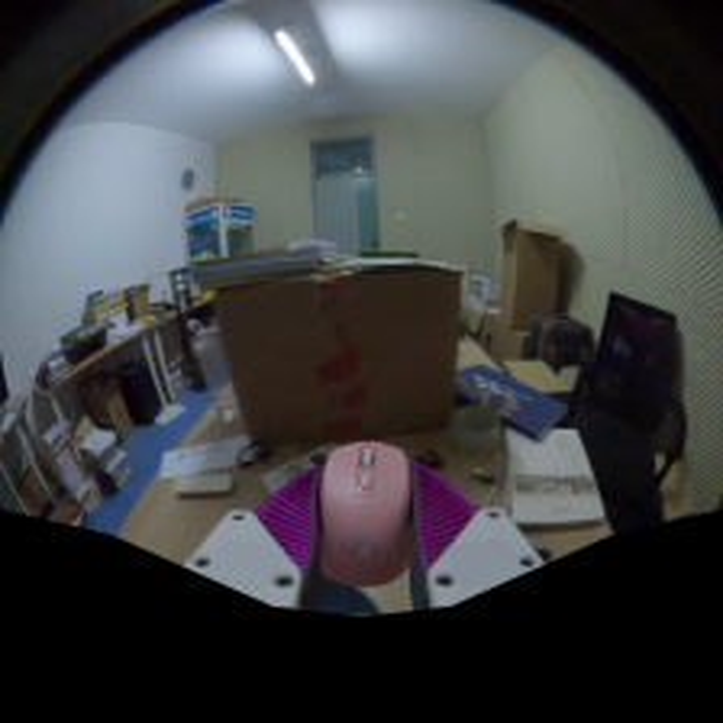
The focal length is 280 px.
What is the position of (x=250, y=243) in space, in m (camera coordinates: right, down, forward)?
(-1.534, -1.606, 3.428)

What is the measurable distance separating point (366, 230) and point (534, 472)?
141.09 inches

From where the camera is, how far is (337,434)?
529 millimetres

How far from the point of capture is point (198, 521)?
0.339m

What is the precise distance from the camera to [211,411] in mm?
658

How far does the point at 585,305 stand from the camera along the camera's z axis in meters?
1.508

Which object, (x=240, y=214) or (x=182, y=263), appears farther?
(x=240, y=214)

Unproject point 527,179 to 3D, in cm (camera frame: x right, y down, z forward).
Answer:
(166.7, -182.6, 200.3)

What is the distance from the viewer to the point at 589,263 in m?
1.394

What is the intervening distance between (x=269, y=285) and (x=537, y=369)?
4.990ft

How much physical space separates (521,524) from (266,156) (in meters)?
4.456

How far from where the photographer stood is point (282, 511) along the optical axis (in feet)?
0.335

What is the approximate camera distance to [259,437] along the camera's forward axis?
52.4 centimetres

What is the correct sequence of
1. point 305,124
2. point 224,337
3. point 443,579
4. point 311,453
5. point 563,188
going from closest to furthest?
point 443,579 → point 224,337 → point 311,453 → point 563,188 → point 305,124

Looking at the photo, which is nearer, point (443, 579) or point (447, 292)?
point (443, 579)

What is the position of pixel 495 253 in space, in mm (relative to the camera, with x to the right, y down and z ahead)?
(1807, -1454, 3327)

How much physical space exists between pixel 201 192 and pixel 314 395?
4081mm

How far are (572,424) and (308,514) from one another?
1.162 metres

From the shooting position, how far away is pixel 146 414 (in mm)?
1730

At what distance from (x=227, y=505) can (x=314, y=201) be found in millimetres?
3773

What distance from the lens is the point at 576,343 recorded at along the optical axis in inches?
54.52

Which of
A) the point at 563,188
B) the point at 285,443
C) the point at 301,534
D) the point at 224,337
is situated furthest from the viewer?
the point at 563,188

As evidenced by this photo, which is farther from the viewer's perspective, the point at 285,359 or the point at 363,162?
the point at 363,162
